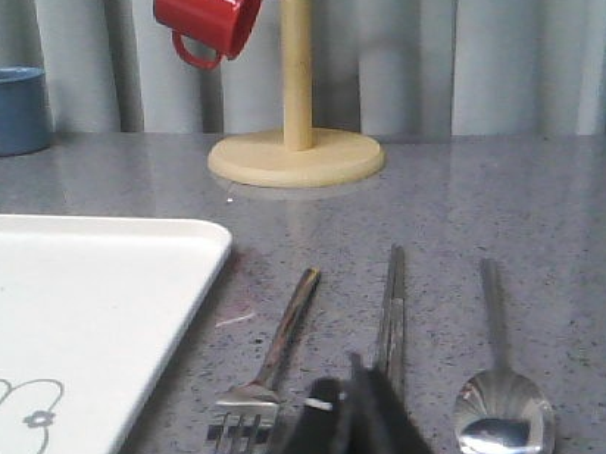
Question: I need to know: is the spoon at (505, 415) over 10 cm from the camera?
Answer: Yes

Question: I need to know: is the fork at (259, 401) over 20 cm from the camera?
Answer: Yes

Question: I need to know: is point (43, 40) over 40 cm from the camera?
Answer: Yes

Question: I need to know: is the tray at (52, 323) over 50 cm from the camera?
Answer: No

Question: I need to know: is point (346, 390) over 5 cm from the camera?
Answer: Yes

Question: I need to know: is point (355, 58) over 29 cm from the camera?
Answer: Yes

